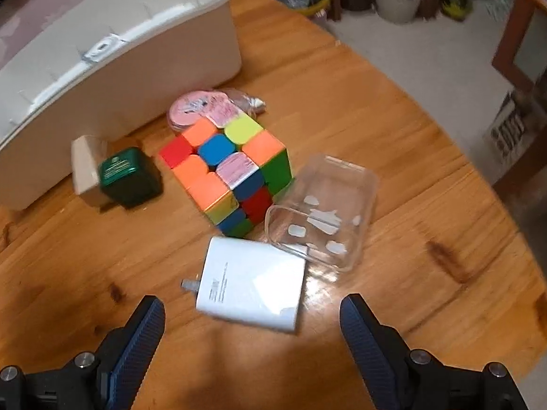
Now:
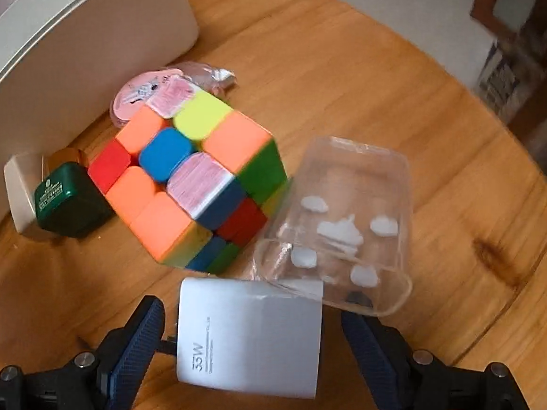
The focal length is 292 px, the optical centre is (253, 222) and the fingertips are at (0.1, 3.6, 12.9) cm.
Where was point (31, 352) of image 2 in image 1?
[61, 296]
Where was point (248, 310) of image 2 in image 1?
[254, 260]
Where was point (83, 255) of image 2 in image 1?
[127, 221]
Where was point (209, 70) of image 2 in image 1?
[247, 98]
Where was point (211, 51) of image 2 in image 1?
[250, 82]
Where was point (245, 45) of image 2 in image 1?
[276, 80]
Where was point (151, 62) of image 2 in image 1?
[202, 84]
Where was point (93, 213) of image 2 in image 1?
[145, 188]
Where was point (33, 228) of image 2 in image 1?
[93, 192]
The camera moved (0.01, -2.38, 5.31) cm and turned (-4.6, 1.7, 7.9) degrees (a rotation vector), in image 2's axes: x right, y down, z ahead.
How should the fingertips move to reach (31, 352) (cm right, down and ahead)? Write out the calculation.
In image 1: (61, 296)
Lens distortion: too large to triangulate
Depth by eye ≈ 14.9 cm
Right of the camera ≈ -16.0 cm
Down from the camera ≈ 9.4 cm
Offset = (right, down, depth) − fingertips = (-16.0, 9.4, 14.9) − (0.1, 3.6, 12.9) = (-16.1, 5.8, 2.0) cm
Would the fingertips close on that exact spot? no
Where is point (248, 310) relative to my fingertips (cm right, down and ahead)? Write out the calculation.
In image 1: (254, 260)
Lens distortion: small
Without the rotation = (254, 260) rotated by (4.6, -1.7, -7.9) degrees = (249, 237)
Parallax in y = 237 − 310 = -73 px
Pixels from centre = 237 − 222 = 15 px
Depth = (focal length × move down − pixels from centre × move ahead) ÷ parallax = (292 × (-2.38) − 15 × 5.31) ÷ (-73) = (-694.96 − 79.65) ÷ (-73) = -774.61 ÷ (-73) = 10.6 cm
Right of the camera = (x − centre x) × depth ÷ focal length = (248 − 253) × 10.6 ÷ 292 = -0.2 cm
Down from the camera = (y − centre y) × depth ÷ focal length = (310 − 222) × 10.6 ÷ 292 = 3.2 cm
Offset = (right, down, depth) − fingertips = (-0.2, 3.2, 10.6) − (0.1, 3.6, 12.9) = (-0.3, -0.4, -2.3) cm
Would the fingertips close on that exact spot? yes
